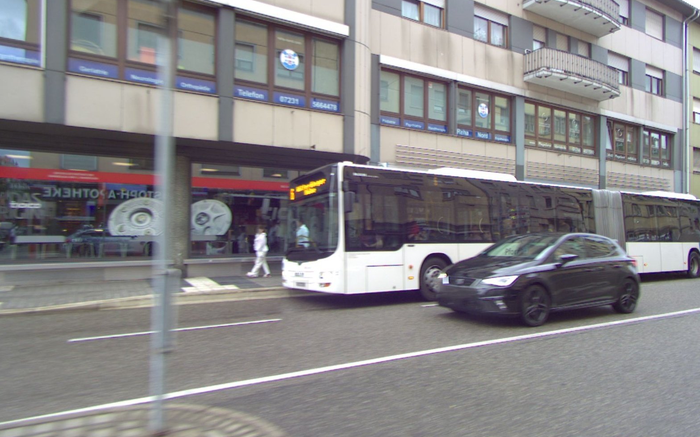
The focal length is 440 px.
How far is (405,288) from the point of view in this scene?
30.0ft

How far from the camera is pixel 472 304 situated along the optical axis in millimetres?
7598

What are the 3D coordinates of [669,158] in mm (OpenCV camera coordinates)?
(18151, -3266, 24900)

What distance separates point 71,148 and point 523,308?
10.4 metres

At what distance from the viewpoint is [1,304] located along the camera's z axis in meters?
8.68

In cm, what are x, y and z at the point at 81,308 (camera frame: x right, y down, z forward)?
(-513, 166, 846)

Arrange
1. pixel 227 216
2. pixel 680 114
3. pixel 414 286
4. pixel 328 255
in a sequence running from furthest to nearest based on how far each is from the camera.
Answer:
pixel 680 114 → pixel 227 216 → pixel 414 286 → pixel 328 255

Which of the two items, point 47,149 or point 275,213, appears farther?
point 275,213

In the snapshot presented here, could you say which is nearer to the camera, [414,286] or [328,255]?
[328,255]

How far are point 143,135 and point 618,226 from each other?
13.5 m

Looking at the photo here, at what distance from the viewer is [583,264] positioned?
23.7ft

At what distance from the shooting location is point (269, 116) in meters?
11.8

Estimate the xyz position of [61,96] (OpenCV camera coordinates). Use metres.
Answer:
(-6.13, -2.50, 9.41)

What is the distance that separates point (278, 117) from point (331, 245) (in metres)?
4.80

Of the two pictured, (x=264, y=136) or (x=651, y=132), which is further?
(x=651, y=132)

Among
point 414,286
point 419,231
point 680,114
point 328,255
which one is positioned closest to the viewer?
point 328,255

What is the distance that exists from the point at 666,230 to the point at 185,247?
53.5 ft

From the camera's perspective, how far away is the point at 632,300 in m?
8.07

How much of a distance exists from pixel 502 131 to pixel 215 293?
13.6 m

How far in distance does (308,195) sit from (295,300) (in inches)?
101

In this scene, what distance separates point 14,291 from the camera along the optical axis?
389 inches

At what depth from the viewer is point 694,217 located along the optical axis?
1603 centimetres

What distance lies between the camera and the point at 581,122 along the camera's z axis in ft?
72.8
